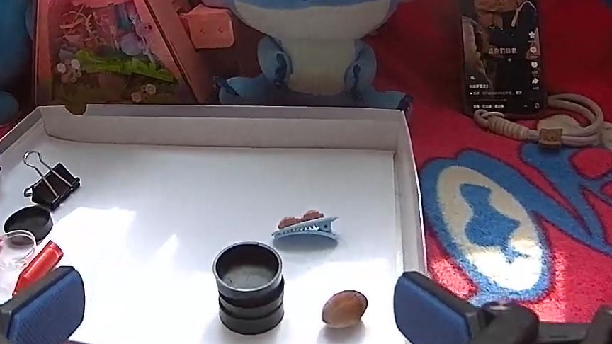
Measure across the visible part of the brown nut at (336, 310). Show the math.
True size ≈ 2.2 cm
Endpoints: (321, 310), (366, 310)
Apparent size = 366 − 321 = 45 px
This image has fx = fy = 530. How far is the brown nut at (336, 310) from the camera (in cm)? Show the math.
Distance from the camera = focal length × true size ÷ apparent size = 530 × 2.2 ÷ 45 = 25.9 cm
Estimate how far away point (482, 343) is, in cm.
7.4
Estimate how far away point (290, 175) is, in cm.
36.4
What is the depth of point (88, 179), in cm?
38.1
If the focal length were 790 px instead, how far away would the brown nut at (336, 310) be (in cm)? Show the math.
Distance from the camera = focal length × true size ÷ apparent size = 790 × 2.2 ÷ 45 = 38.6 cm
